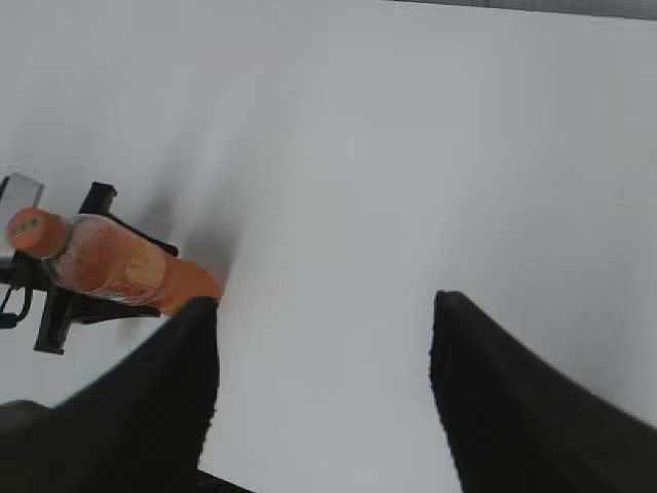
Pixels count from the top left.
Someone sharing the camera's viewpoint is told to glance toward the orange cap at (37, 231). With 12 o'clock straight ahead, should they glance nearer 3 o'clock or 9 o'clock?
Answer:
9 o'clock
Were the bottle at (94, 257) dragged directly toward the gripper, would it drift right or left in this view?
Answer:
right
